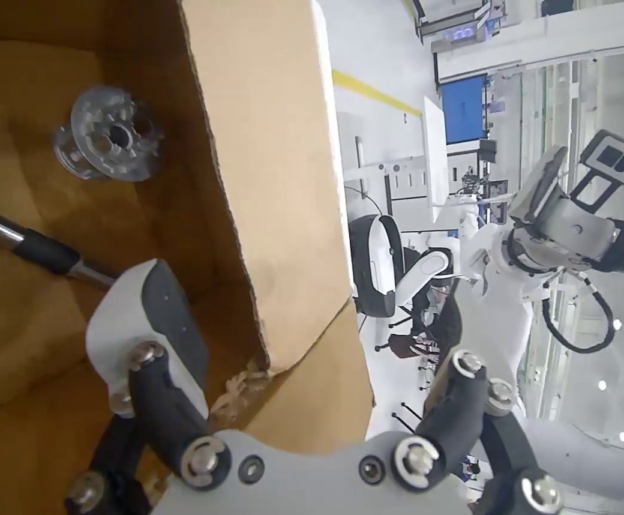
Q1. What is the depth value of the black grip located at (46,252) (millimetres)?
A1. Around 180 mm

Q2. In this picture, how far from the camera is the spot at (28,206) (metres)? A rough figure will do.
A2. Around 0.18 m

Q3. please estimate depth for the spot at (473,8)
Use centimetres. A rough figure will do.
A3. Around 410 cm

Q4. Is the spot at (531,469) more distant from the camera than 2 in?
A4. Yes

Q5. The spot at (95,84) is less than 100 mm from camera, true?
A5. No

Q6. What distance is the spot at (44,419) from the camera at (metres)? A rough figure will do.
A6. Around 0.14 m

